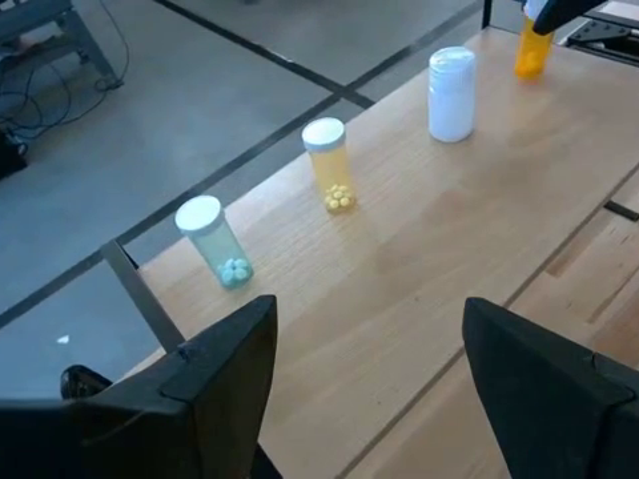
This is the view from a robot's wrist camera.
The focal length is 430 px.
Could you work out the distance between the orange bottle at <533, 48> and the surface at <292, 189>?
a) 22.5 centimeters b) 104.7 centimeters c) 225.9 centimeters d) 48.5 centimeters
a
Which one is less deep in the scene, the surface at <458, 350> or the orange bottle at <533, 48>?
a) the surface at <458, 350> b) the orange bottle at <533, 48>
a
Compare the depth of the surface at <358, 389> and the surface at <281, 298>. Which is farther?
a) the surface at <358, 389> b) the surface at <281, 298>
b
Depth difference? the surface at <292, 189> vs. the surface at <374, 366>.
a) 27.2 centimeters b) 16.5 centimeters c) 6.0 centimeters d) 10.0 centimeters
d
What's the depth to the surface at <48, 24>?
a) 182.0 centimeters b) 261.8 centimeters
b
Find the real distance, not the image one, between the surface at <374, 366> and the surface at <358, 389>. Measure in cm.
1.5 centimeters.
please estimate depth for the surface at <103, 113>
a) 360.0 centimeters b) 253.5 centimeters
b
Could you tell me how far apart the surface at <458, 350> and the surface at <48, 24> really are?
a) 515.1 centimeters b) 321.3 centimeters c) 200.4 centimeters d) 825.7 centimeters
b
